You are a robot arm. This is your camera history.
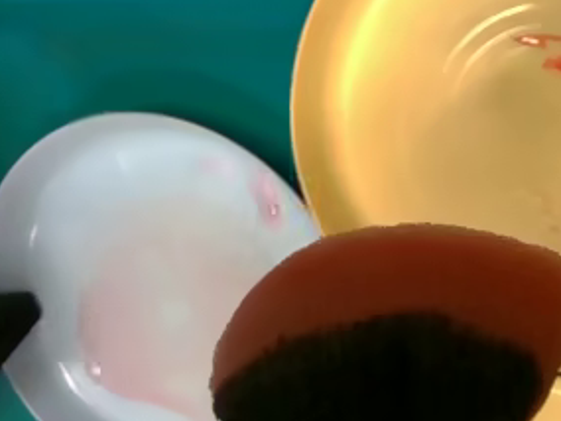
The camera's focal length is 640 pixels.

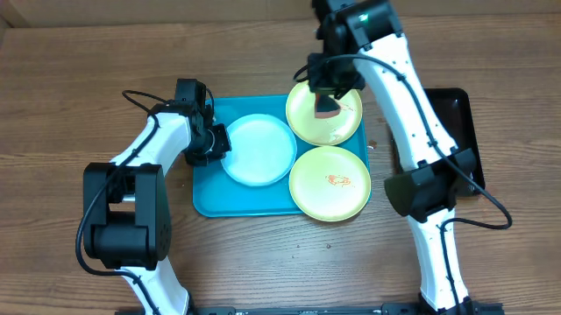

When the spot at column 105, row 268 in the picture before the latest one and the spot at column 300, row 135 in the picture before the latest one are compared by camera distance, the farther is the spot at column 105, row 268 in the picture before the latest one.
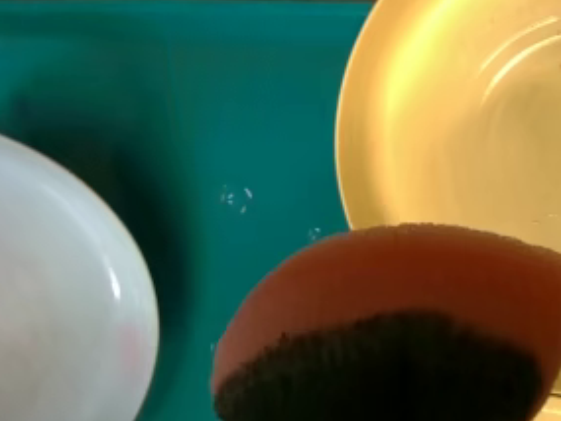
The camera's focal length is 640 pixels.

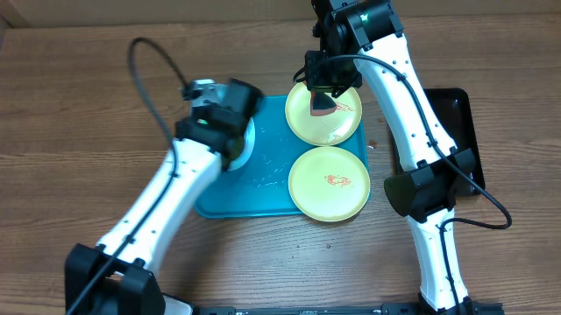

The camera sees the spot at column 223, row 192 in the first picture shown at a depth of 11.6 inches.
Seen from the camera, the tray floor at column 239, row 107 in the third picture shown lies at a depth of 11.5 inches.
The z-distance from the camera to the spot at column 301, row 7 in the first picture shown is 10.2 inches.
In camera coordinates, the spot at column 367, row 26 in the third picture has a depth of 8.9 inches.
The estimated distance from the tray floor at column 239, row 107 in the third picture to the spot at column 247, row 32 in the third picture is 1.3 inches.
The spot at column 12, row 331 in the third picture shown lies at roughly 10.9 inches from the camera.
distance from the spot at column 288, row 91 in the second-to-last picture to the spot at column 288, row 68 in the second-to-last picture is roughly 0.4 inches
